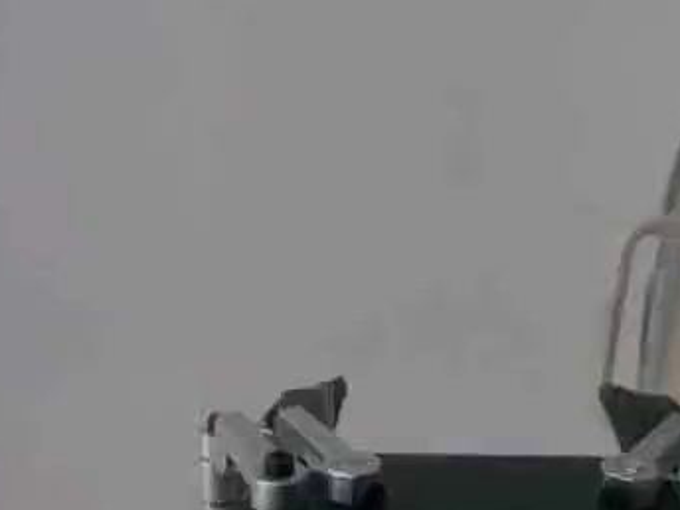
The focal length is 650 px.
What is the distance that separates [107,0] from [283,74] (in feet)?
0.574

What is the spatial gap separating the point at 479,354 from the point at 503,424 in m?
0.065

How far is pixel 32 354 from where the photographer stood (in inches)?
26.43

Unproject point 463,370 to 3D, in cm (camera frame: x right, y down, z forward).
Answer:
(11.3, 10.5, 58.7)

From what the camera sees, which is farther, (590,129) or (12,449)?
(12,449)

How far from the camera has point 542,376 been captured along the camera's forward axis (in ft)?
1.871

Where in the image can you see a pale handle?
(669, 295)

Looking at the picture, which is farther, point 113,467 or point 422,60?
point 113,467

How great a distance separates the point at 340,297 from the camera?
0.619 metres

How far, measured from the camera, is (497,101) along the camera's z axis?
1.892ft

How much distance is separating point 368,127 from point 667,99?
273 millimetres

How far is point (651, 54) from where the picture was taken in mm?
547

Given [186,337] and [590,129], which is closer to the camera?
[590,129]

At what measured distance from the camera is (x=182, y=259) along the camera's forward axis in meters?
0.647

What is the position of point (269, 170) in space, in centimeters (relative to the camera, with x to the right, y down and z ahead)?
(-6.3, -7.9, 63.0)

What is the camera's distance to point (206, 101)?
63.7cm

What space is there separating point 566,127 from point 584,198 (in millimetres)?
67

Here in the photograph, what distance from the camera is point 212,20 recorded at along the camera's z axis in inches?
24.83
